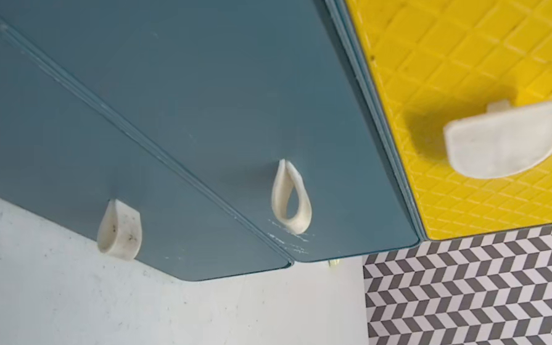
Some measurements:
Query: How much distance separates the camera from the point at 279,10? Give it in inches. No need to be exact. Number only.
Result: 4
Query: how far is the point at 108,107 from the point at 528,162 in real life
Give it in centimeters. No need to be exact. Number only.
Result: 13
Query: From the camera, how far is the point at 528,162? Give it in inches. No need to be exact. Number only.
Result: 5
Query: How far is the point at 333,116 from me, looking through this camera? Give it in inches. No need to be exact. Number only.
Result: 5
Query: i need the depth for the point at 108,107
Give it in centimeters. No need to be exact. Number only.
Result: 12
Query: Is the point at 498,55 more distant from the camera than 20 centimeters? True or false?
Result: false
